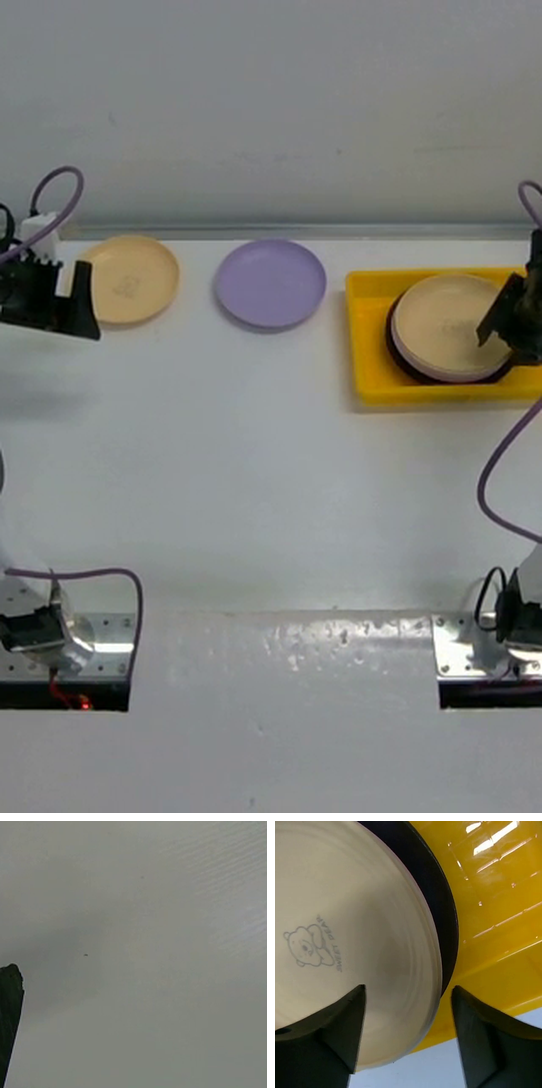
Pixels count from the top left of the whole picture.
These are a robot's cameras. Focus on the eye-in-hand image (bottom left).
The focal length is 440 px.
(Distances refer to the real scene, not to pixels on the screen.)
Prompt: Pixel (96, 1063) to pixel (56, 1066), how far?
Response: Roughly 0.029 meters

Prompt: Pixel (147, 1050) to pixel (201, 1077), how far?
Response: Roughly 0.055 meters

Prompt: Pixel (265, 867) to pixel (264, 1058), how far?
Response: Roughly 0.163 meters

